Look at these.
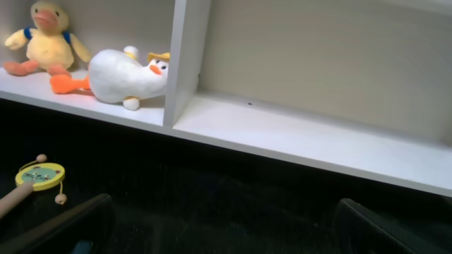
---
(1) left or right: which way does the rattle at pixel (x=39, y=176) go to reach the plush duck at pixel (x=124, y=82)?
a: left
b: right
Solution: b: right
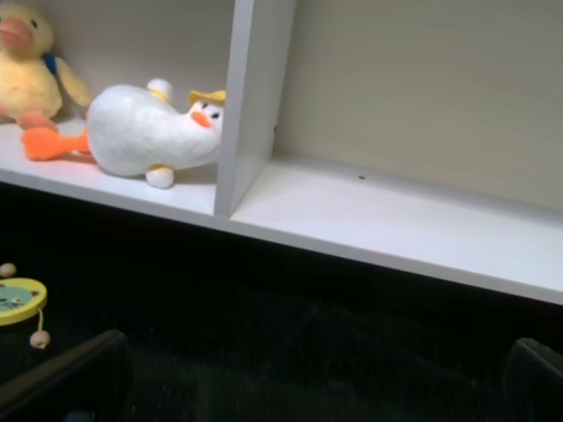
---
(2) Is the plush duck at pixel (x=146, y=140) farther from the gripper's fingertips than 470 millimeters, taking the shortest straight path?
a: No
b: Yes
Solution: a: No
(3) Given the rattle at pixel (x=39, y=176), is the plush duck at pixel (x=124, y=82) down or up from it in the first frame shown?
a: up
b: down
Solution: a: up
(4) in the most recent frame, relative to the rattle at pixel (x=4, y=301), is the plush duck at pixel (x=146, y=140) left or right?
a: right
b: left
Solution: a: right
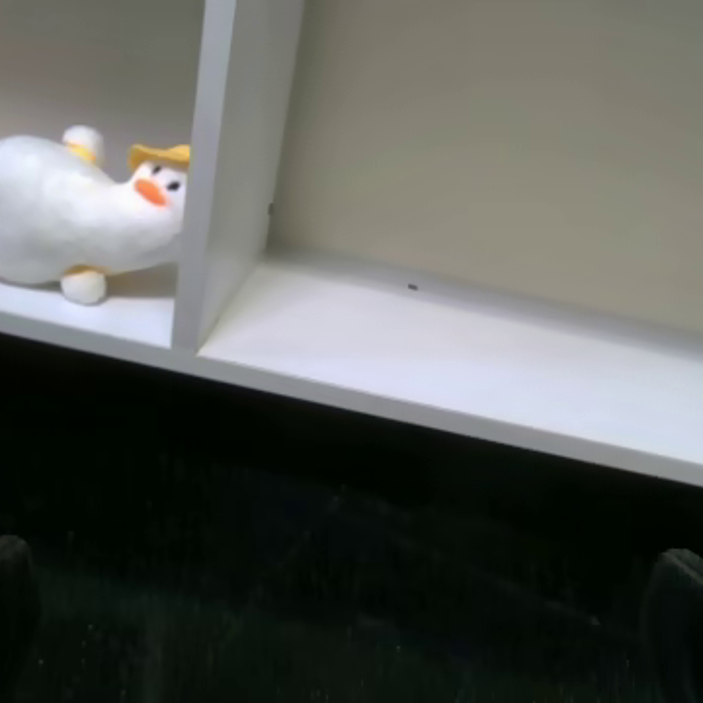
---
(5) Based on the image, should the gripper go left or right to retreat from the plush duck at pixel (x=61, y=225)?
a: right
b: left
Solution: a: right
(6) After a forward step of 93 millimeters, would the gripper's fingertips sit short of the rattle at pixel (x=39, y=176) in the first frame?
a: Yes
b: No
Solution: a: Yes
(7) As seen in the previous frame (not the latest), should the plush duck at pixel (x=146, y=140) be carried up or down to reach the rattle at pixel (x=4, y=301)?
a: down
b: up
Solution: a: down
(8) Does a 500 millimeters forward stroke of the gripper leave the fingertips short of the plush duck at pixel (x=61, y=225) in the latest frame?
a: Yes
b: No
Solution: b: No
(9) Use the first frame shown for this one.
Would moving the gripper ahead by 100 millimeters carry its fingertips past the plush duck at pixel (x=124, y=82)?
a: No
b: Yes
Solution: a: No
